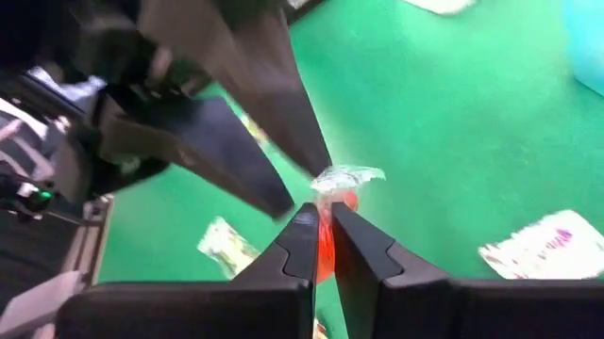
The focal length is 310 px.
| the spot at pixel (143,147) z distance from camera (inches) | 5 |
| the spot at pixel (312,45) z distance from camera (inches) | 16 |
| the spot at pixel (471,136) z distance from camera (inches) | 9 |
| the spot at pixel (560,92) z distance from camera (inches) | 8 |
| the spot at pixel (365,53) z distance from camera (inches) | 14 |
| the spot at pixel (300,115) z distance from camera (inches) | 4 |
